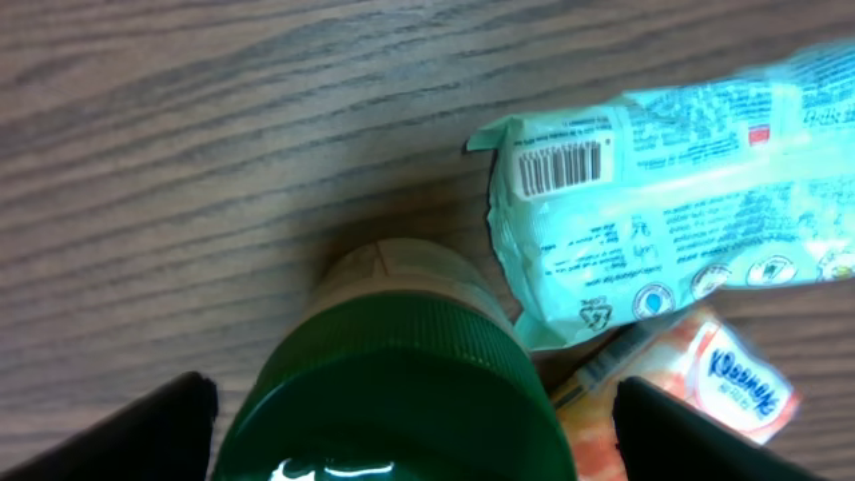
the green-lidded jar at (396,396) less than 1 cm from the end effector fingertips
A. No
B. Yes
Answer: A
